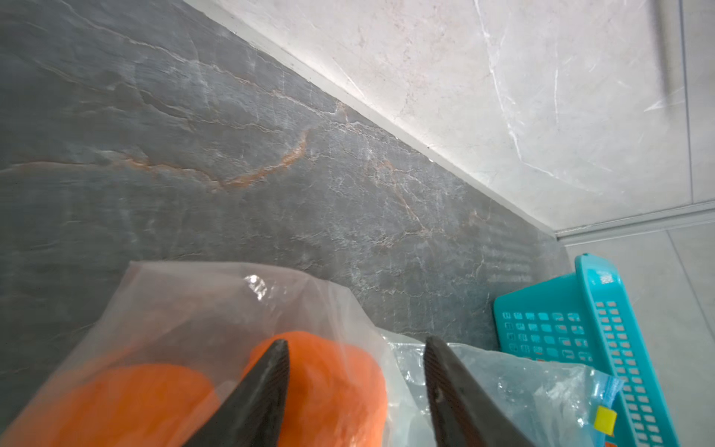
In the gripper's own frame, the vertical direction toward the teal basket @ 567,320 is down.
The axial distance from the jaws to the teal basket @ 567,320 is 11.1 cm.
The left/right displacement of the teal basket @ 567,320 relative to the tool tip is 20.5 cm right.
